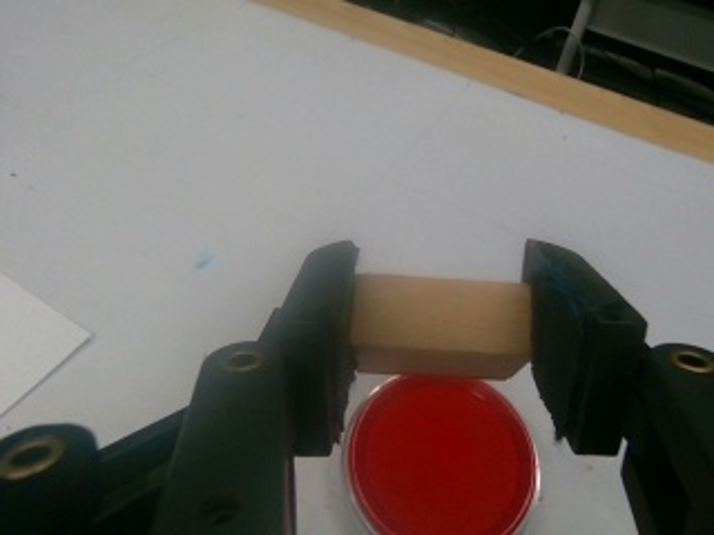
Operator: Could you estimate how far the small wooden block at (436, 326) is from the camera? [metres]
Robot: 0.085
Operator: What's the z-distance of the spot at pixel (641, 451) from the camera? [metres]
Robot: 0.063
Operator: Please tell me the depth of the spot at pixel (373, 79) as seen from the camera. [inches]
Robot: 15.6
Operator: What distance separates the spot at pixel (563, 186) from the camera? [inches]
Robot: 12.5
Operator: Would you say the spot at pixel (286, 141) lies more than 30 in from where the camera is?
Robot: Nope
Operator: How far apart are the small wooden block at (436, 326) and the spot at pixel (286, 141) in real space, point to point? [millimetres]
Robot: 283
